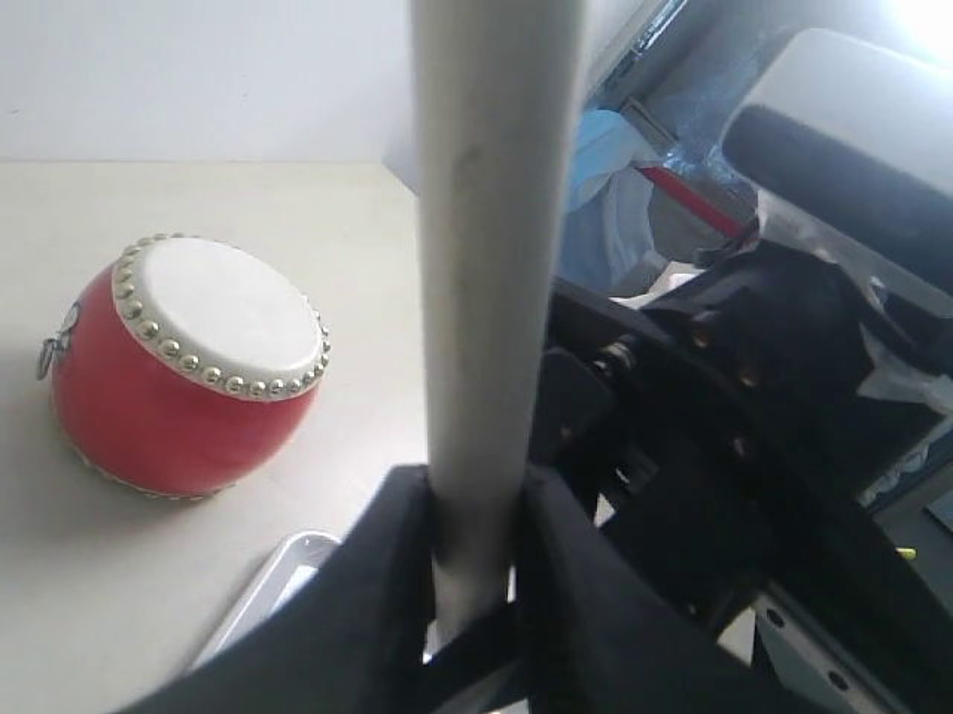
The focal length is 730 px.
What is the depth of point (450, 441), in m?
0.09
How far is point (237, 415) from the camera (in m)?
0.38
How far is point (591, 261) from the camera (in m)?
2.21
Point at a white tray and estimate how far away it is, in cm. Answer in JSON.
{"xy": [270, 588], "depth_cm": 41.2}
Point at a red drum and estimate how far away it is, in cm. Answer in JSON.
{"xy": [180, 403], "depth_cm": 36.2}
